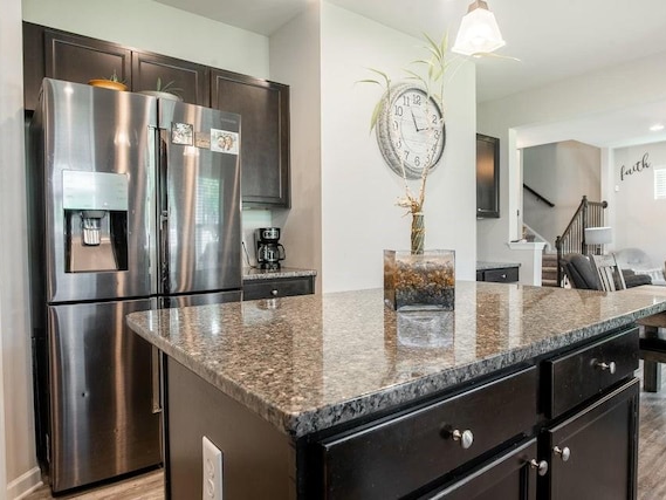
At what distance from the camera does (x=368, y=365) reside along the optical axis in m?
0.75

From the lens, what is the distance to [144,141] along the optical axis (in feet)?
7.21

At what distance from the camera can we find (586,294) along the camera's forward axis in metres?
1.59

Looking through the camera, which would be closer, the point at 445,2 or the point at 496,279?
the point at 445,2

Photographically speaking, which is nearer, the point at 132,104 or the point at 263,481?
the point at 263,481

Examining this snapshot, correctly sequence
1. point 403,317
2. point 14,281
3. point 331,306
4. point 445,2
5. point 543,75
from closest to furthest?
1. point 403,317
2. point 331,306
3. point 14,281
4. point 445,2
5. point 543,75

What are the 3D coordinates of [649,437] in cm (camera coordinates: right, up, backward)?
(180, -107, -246)

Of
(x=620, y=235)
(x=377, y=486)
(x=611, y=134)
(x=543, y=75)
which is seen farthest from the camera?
(x=620, y=235)

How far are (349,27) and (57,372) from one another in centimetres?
276

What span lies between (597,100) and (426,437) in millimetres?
4568

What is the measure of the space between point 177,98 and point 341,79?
3.94 ft

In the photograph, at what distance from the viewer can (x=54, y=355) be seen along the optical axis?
201 centimetres

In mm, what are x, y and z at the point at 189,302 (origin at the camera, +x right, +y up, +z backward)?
(-754, -276, -2323)

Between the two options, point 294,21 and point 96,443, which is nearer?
point 96,443

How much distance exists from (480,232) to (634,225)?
16.2ft

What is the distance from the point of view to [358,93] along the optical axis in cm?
318

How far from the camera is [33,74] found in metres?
2.33

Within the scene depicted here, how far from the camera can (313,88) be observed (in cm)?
305

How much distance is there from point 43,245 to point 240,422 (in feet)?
5.74

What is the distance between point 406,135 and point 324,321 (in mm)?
2585

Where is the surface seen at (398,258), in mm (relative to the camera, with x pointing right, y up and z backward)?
(181, -23, -1207)

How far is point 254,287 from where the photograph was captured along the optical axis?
2.71 meters

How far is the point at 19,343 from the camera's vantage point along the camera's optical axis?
2.08 metres
